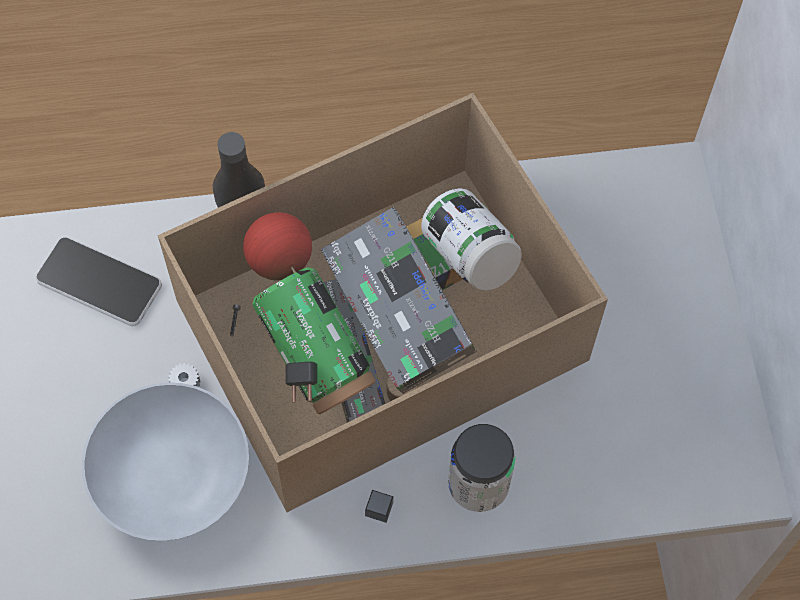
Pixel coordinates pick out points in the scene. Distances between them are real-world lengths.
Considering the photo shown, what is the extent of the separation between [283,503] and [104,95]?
134.0cm

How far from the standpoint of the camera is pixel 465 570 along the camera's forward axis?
2455mm

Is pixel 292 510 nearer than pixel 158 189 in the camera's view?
Yes

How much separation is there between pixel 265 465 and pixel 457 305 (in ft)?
1.02

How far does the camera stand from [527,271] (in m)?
1.86

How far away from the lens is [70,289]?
1839mm

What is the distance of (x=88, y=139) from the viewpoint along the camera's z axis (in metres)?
2.79

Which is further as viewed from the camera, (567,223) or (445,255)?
(567,223)

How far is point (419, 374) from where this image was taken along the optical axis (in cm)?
168.2

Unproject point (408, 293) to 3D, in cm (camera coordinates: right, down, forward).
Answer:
(0.9, -0.7, 170.6)

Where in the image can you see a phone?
[98, 281]

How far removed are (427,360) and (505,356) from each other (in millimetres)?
90

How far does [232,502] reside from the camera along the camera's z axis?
1.69m

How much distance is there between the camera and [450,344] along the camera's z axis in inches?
66.23

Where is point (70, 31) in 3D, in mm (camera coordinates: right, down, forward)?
(-625, -509, 2896)

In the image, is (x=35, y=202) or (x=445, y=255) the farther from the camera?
(x=35, y=202)

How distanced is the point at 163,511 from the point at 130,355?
20.1 centimetres

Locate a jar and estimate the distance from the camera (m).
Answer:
(481,467), 1.639 m

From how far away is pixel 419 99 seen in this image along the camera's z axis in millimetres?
2836
